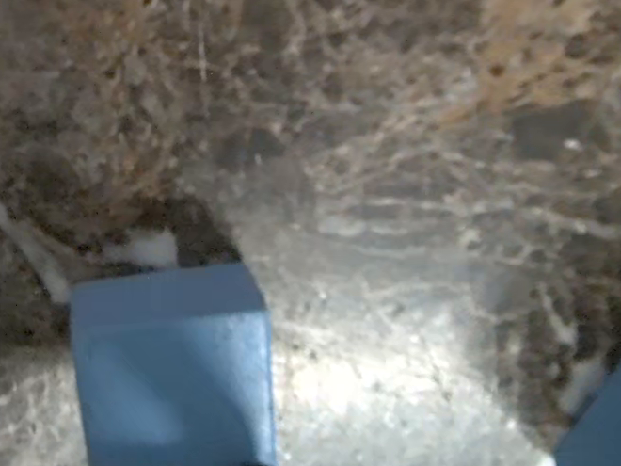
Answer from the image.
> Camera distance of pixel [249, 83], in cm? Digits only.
9.5
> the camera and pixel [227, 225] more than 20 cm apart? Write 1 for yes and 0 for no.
0
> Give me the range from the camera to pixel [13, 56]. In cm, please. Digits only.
8.3
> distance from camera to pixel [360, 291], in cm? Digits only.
11.4
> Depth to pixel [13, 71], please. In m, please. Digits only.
0.084
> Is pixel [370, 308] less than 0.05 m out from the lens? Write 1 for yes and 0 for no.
0
